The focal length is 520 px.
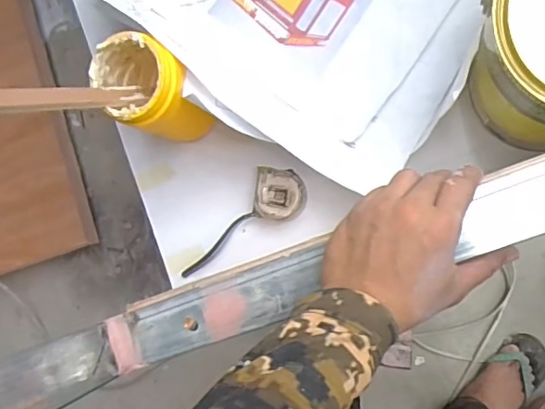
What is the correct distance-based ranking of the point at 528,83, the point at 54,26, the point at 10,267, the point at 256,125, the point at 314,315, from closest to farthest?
the point at 314,315 < the point at 528,83 < the point at 256,125 < the point at 10,267 < the point at 54,26

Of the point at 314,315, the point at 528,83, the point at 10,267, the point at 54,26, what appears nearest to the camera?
the point at 314,315

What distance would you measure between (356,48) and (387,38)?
0.110 feet

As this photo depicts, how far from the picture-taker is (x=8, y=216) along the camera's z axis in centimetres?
128.6

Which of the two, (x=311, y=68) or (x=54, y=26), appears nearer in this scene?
(x=311, y=68)

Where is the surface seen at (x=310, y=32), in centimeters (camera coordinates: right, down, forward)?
(4.2, -18.7, 58.0)

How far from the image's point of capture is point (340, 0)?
1.886 feet

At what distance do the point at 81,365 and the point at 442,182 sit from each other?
305 millimetres

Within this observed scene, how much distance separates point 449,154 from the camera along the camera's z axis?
1.848 ft

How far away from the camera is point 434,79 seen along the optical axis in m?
0.56

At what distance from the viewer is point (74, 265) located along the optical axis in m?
1.34

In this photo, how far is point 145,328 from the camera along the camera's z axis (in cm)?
44.4

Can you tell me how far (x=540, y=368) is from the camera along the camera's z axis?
106.4 centimetres

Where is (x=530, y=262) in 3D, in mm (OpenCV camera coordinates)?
(551, 124, 1080)

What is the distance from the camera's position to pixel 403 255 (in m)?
0.35

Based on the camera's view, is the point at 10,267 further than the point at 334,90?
Yes

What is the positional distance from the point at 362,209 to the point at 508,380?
0.90 m

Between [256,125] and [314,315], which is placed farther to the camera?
[256,125]

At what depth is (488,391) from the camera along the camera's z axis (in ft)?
3.53

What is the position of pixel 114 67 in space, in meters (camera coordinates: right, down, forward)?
(-0.168, -0.145, 0.567)

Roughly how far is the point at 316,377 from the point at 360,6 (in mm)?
418

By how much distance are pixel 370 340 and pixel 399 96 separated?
0.32m

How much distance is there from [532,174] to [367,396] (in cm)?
91.3
